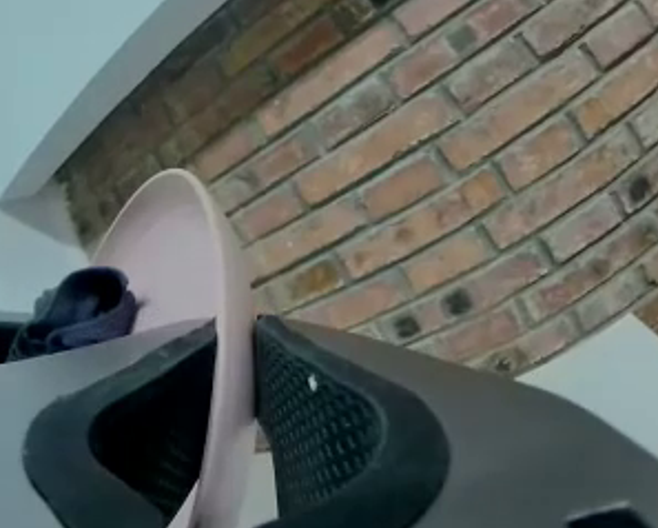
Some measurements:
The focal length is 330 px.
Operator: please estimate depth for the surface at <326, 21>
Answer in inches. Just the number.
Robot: 15
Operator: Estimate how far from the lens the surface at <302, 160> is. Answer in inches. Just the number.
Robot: 18
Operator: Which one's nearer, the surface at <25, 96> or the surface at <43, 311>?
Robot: surface at <43, 311>
